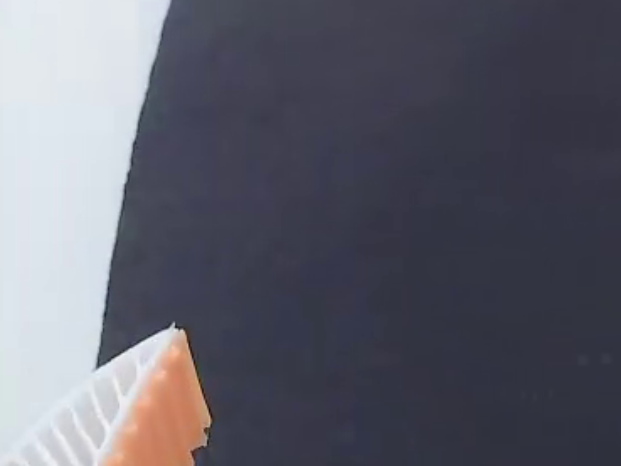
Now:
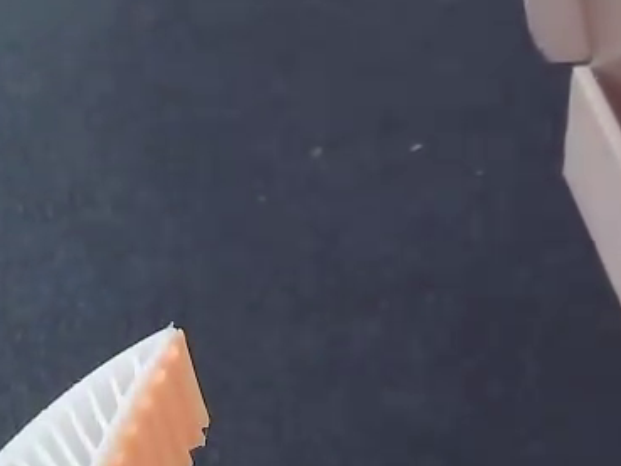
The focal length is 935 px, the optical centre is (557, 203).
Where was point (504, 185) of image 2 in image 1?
out of view
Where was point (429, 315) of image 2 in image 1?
out of view
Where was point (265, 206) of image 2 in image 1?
[547, 400]
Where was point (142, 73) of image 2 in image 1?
[422, 251]
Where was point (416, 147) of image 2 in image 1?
out of view
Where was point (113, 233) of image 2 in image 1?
[384, 402]
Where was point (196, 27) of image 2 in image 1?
[480, 215]
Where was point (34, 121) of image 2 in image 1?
[299, 277]
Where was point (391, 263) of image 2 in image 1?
out of view
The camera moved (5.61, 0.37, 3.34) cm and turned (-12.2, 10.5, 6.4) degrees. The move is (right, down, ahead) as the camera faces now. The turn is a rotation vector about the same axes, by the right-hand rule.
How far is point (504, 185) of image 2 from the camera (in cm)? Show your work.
In image 1: out of view, so can't triangulate
Depth ~ 43.6 cm
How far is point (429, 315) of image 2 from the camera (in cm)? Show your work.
In image 1: out of view, so can't triangulate
Depth ~ 40.4 cm
